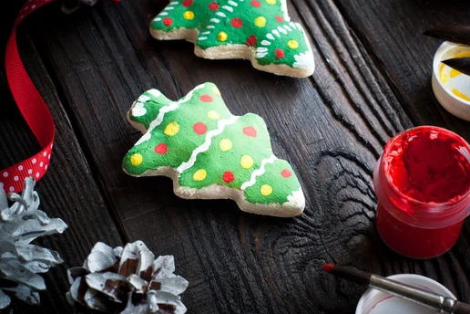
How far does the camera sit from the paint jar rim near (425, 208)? Around 35.5 cm.
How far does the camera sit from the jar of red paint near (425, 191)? Around 36.7 cm.
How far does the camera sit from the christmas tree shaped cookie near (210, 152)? Around 38.8 cm.
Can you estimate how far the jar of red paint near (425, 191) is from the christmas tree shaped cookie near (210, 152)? Roughly 7.5 cm in a straight line.
